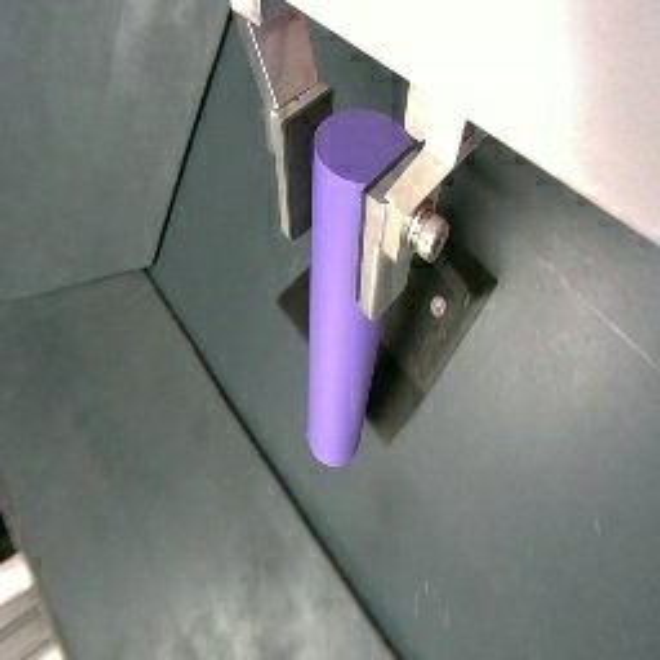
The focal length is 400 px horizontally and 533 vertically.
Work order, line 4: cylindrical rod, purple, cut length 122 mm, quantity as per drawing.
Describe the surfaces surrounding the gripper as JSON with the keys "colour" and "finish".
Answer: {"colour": "dark grey", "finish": "mostly smooth, with some scuffs"}
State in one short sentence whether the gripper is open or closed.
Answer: The gripper is closed around a purple cylinder.
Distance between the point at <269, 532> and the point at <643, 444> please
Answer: Roughly 28.1 centimetres in a straight line.
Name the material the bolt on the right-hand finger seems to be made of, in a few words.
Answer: Shiny, silvery metal
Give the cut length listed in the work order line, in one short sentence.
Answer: The listed cut length is 122 mm.
